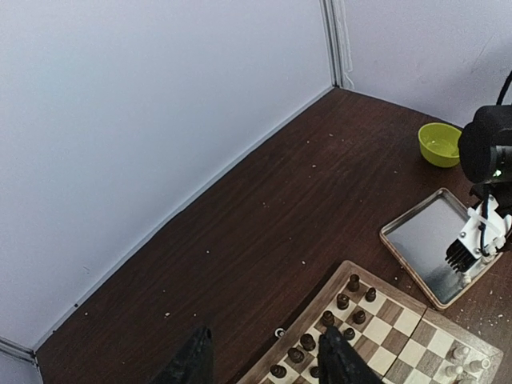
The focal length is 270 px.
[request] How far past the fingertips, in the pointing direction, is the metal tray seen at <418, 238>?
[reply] ~10.8 inches
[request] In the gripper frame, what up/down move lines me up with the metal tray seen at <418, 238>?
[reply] Down 5.3 inches
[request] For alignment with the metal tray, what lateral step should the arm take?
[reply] Right 10.1 inches
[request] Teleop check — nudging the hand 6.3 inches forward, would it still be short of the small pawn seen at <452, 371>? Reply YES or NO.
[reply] NO
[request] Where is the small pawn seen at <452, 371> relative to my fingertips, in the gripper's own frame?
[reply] Right 9.4 inches, then down 8.2 inches, then forward 2.6 inches
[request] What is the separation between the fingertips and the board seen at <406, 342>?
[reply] ~11.6 inches
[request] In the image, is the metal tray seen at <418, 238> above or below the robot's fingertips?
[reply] Above
